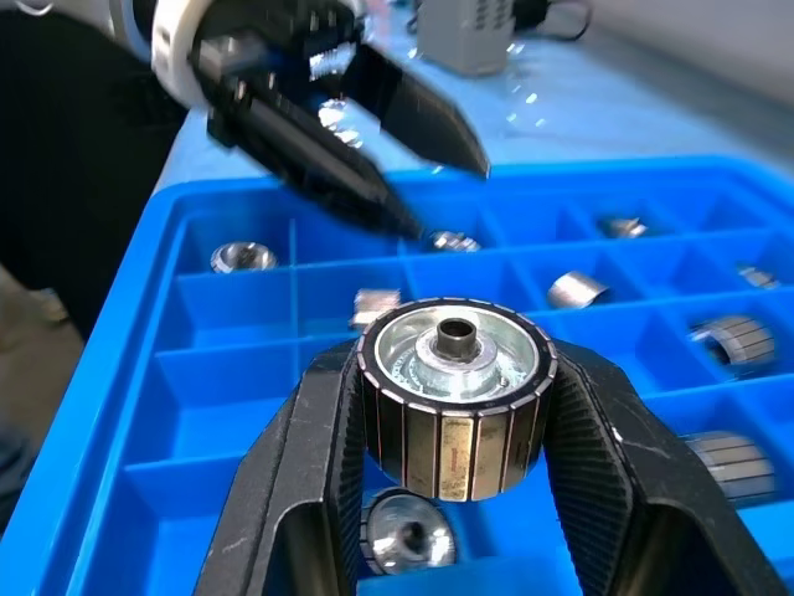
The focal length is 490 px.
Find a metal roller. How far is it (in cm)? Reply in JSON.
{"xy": [459, 373], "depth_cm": 7.9}
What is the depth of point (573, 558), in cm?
7.4
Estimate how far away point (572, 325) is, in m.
0.22
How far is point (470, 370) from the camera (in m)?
0.08
